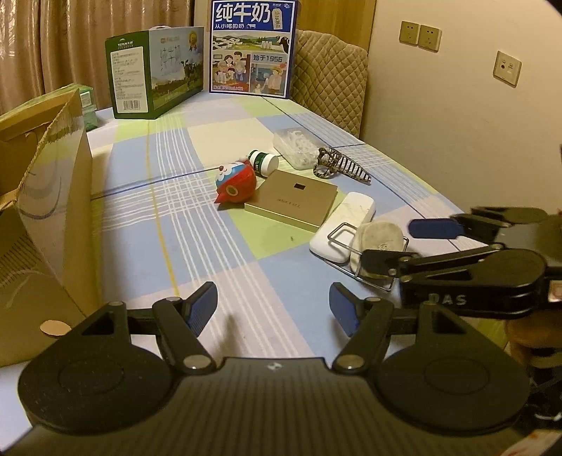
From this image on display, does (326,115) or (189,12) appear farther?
(189,12)

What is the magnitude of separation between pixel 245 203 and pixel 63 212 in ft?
0.62

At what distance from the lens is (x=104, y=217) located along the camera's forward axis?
10.26 inches

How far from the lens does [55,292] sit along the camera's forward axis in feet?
0.36

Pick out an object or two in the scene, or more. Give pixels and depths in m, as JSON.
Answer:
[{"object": "tan flat box", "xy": [293, 202], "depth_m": 0.296}, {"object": "checked tablecloth", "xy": [148, 246], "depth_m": 0.236}, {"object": "blue carton", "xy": [253, 47], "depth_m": 0.568}, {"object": "red toy", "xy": [235, 182], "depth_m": 0.272}]

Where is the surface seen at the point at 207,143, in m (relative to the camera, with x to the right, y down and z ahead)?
(-0.112, -0.132, 0.414)

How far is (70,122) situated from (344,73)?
0.86 meters

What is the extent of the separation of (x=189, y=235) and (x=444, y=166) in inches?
33.84

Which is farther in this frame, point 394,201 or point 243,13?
point 243,13

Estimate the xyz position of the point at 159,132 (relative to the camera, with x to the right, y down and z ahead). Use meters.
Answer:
(-0.221, -0.173, 0.447)

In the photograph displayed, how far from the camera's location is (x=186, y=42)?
1.676 feet

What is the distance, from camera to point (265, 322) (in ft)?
0.62

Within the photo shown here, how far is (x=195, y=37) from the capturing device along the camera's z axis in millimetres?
543

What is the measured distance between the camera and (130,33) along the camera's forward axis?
36.7 centimetres

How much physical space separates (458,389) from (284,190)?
0.928ft

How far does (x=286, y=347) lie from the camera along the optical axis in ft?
0.57

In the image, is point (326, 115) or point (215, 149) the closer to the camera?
point (215, 149)

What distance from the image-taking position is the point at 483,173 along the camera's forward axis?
0.62 metres
